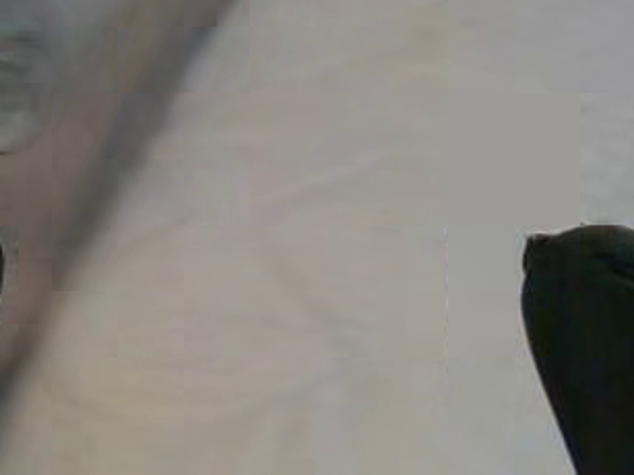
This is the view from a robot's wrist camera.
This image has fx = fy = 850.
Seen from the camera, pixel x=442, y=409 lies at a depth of 33.1 cm.
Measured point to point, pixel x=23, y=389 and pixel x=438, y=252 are 18.8 cm apart.
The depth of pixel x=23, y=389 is 31.4 cm.
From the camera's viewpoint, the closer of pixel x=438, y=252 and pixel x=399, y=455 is pixel x=399, y=455.
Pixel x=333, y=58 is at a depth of 50.3 cm.
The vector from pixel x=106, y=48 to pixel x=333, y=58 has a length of 19.0 cm.
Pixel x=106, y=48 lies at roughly 34.2 cm from the camera.
